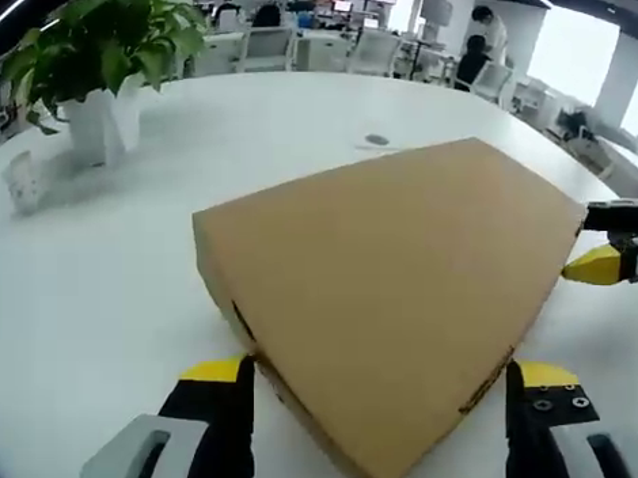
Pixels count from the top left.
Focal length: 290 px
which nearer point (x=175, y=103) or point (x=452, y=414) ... point (x=452, y=414)
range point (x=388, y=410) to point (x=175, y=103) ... 0.73 m
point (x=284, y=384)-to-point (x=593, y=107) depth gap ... 2.58 m
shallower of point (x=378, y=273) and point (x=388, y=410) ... point (x=388, y=410)
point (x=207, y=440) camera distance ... 0.06 m
